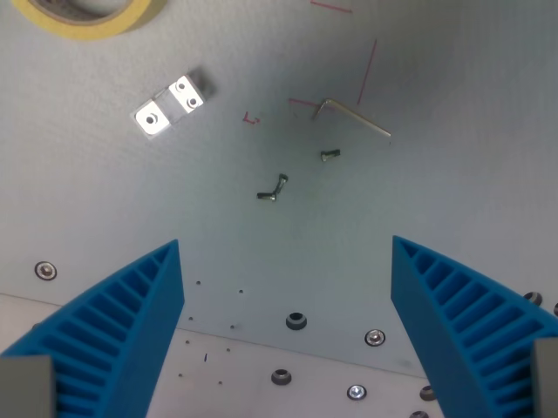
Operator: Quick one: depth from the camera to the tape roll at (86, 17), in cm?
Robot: Around 34.5 centimetres
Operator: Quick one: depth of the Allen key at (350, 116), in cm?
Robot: Around 38.1 centimetres
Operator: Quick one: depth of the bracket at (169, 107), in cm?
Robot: Around 36.4 centimetres
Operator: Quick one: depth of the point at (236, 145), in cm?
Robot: Around 38.9 centimetres
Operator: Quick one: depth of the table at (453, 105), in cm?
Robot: Around 37.9 centimetres
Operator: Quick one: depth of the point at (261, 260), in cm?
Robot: Around 43.2 centimetres
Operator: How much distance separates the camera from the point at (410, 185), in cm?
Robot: Around 40.5 centimetres
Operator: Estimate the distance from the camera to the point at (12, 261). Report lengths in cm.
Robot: Around 42.9 centimetres
